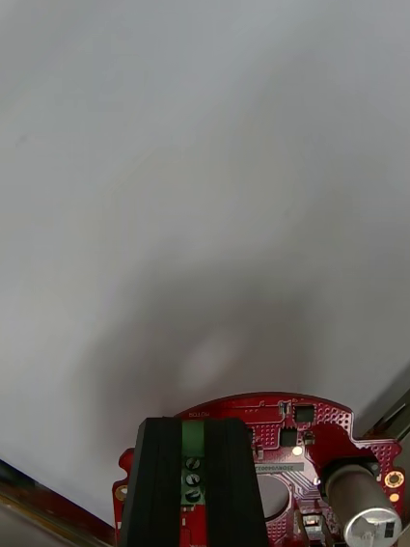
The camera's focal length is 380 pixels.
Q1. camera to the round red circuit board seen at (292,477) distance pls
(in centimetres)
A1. Depth: 12.4 centimetres.

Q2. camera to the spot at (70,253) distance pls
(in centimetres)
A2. Depth: 12.4 centimetres.

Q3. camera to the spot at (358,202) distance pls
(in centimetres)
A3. Depth: 14.2 centimetres.

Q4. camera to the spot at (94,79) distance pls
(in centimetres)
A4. Depth: 11.2 centimetres.

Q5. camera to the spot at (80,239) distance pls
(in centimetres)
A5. Depth: 12.3 centimetres.

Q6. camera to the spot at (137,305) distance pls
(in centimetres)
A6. Depth: 13.3 centimetres.

